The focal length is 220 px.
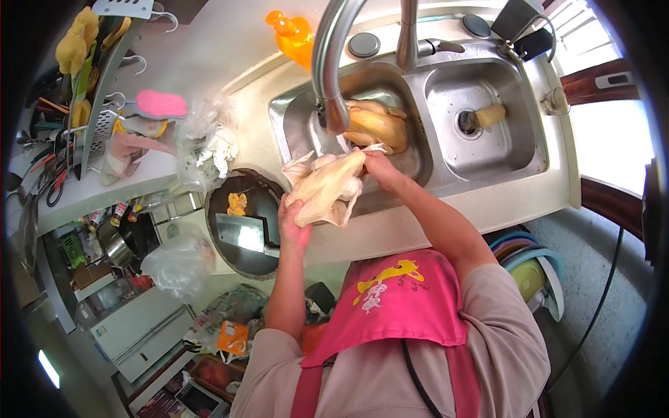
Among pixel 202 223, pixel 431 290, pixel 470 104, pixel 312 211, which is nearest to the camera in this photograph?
pixel 431 290

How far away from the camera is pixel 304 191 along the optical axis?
1.407 feet

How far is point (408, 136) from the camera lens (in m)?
0.65

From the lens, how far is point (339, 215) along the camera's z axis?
1.592 feet

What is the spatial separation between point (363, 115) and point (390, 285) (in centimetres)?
48.0

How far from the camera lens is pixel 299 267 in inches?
18.66

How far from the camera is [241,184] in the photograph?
1.928 feet

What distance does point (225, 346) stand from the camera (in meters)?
1.32

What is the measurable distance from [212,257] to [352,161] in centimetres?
70.5

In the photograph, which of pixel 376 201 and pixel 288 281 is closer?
pixel 288 281

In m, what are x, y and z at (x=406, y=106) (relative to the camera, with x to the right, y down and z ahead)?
(0.232, -0.343, 0.603)

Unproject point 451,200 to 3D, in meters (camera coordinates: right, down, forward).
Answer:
(0.289, -0.031, 0.472)

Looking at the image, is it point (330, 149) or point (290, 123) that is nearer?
point (290, 123)

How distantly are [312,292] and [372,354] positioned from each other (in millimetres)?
1443

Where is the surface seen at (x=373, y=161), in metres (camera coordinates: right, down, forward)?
(0.085, -0.114, 0.461)

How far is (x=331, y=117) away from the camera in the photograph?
0.26m

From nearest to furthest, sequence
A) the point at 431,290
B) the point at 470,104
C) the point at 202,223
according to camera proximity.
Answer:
the point at 431,290
the point at 470,104
the point at 202,223

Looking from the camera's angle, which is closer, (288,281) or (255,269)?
(288,281)

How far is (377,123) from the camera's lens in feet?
1.93

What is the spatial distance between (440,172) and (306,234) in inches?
14.60

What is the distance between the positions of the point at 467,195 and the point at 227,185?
67.8 centimetres

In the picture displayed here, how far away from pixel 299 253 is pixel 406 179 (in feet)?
0.94

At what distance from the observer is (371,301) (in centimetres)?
30.2
